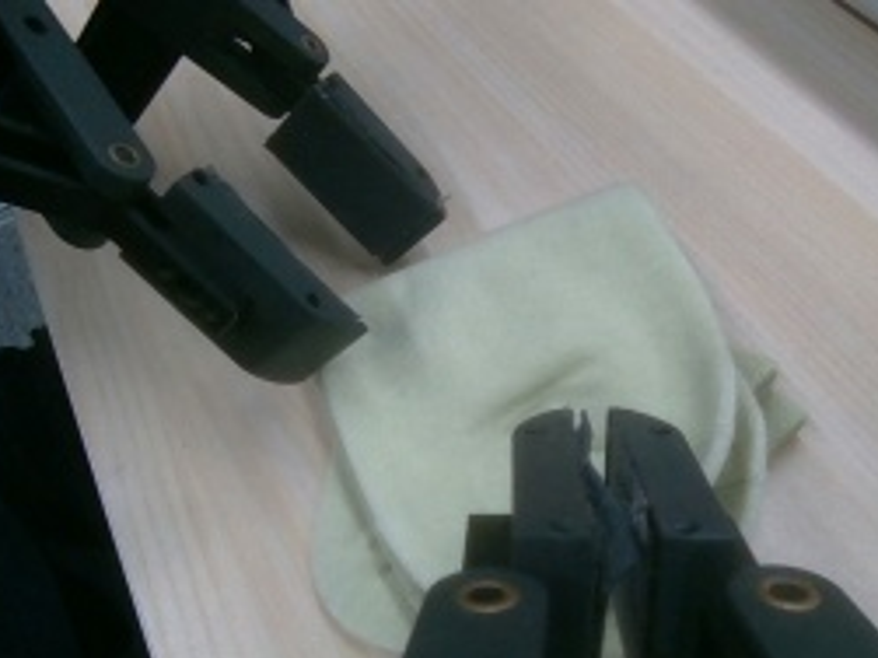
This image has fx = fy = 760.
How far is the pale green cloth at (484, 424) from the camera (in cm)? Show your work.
Real size ≈ 8.8 cm
Endpoints: (327, 486), (718, 333)
Size in pixels = √((718 − 327)² + (486 − 333)²) = 420 px
Depth = focal length × real size ÷ size in pixels = 760 × 8.8 ÷ 420 = 15.9 cm
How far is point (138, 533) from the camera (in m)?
0.17
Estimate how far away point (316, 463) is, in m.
0.17
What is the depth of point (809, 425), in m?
0.16
